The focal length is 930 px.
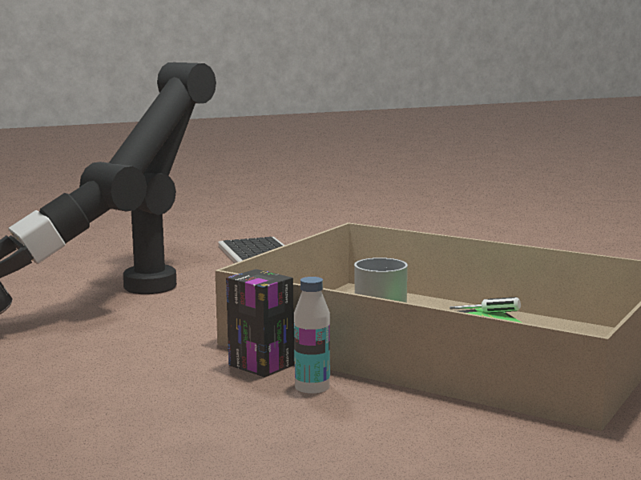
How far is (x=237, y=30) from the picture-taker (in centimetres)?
472.9

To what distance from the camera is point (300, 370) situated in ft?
4.155

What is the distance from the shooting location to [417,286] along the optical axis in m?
1.701

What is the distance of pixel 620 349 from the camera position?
1179mm

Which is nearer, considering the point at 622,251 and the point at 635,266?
the point at 635,266

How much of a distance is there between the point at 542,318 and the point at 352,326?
1.363ft

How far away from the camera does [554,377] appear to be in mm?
1166

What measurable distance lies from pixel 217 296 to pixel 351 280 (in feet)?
1.316

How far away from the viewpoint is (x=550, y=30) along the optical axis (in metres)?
5.535

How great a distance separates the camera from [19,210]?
2494 millimetres

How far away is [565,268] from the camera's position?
1.543m

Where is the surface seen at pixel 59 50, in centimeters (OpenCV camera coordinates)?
(-122.8, -89.2, 438.7)

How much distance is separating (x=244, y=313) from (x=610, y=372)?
0.501m

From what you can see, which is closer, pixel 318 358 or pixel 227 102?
pixel 318 358

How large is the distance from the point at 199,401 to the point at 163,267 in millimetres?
549

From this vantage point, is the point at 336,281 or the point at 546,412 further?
the point at 336,281

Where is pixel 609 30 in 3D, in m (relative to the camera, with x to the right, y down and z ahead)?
(1.773, -1.286, 5.720)
